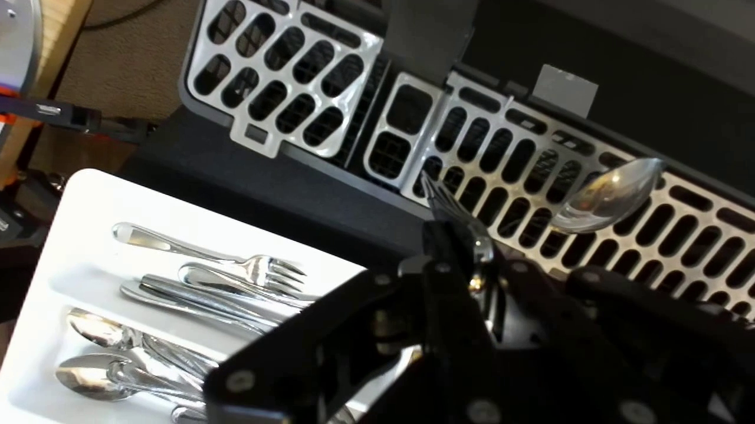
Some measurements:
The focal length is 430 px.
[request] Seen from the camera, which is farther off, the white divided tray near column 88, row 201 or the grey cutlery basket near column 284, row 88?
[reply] white divided tray
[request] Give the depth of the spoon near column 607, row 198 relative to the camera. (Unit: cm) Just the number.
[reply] 17.1
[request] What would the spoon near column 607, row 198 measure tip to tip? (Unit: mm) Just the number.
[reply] 54
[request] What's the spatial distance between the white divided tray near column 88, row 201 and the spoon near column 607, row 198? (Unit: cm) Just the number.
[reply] 34.7
